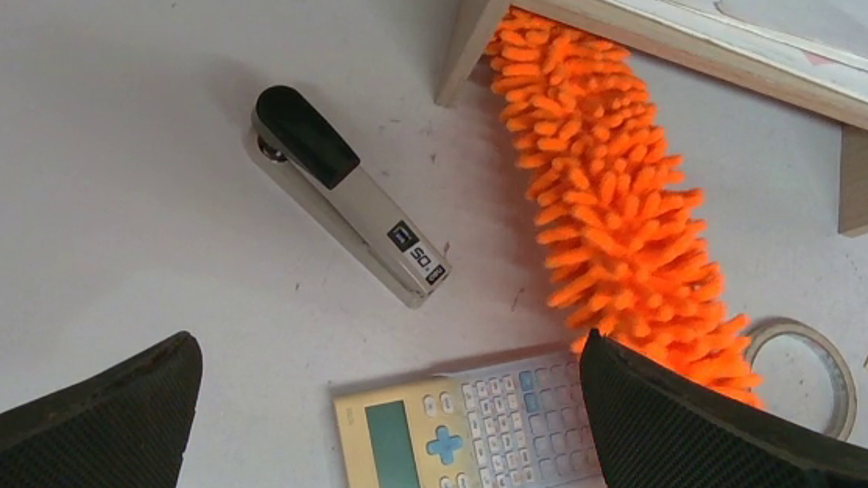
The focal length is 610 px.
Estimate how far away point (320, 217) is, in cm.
37.8
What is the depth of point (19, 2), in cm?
37.5
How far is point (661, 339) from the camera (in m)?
0.287
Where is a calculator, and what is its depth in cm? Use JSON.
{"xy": [463, 442], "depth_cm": 35.3}
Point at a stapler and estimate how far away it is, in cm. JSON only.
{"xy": [299, 150], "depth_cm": 33.3}
